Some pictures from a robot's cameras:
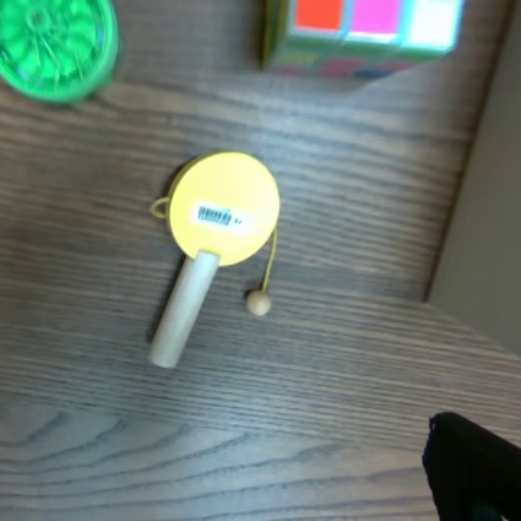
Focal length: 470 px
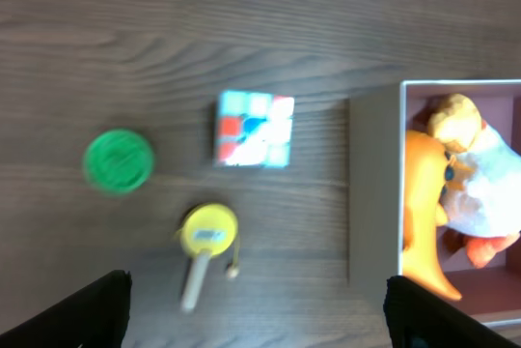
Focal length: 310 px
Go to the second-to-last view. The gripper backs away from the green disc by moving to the right.
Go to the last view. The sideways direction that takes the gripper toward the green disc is left.
